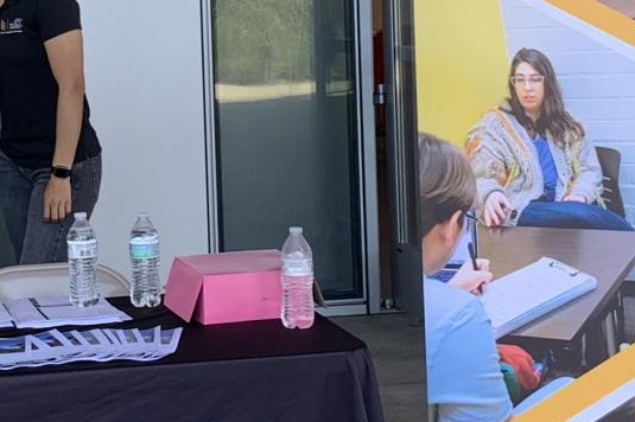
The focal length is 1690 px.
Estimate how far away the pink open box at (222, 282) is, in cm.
347.3
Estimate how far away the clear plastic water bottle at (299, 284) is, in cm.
338.7
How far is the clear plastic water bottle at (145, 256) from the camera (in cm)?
358.6
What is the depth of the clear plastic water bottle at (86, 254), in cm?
368.9
